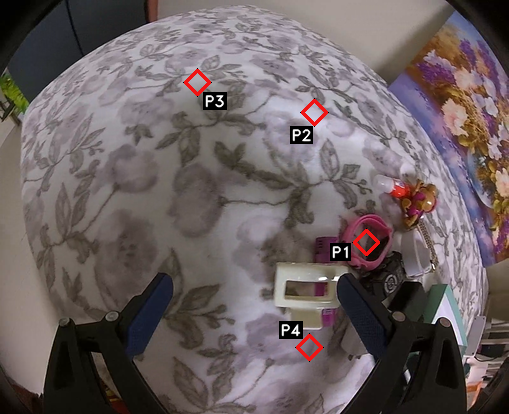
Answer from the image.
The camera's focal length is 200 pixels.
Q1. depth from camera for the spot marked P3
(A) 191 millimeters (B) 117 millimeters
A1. A

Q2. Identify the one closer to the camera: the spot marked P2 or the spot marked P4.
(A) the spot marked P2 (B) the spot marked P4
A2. B

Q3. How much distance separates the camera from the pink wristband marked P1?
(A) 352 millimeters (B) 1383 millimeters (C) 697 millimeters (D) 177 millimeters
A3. D

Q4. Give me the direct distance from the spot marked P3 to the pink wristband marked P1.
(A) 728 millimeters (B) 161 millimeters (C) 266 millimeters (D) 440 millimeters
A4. C

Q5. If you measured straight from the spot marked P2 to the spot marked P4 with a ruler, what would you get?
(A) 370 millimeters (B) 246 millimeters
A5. B

